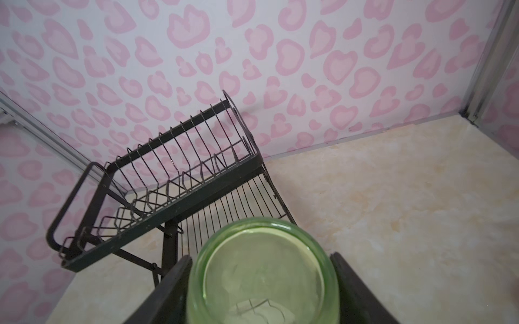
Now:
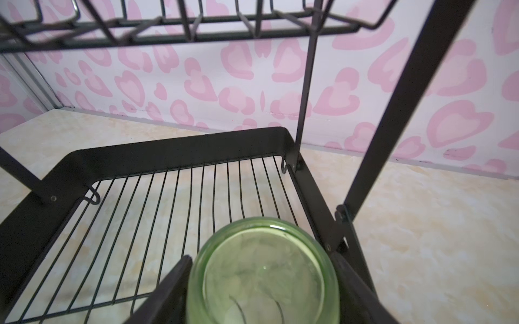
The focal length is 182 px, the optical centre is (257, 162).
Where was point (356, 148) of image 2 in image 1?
[303, 145]
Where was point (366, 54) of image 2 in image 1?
[281, 105]
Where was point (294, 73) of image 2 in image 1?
[252, 125]
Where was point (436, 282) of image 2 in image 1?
[337, 200]
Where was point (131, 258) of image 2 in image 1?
hidden
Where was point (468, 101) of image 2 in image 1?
[340, 105]
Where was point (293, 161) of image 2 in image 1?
[264, 172]
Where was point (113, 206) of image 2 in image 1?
[191, 228]
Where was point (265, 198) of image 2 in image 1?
[259, 195]
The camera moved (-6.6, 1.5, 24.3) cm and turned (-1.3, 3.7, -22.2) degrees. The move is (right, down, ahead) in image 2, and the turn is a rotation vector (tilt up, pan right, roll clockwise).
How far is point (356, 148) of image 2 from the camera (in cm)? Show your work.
Same point in image 1: (303, 145)
Lens distortion: small
With the camera's turn undone = (303, 145) rotated by (1.3, -3.7, 22.2) degrees = (295, 157)
Shift in x = 295 - 356 = -61 px
Pixels from centre = 295 - 257 = 38 px
Depth = (focal length * move right - pixels from centre * move ahead) / shift = (182 * (-6.6) - 38 * 24.3) / (-61) = (-1201.2 - 923.4) / (-61) = -2124.6 / (-61) = 34.8 cm
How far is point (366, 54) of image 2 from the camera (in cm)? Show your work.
Same point in image 1: (281, 105)
Lens distortion: small, but non-square pixels can throw off triangulation
Depth by eye ≈ 25.6 cm
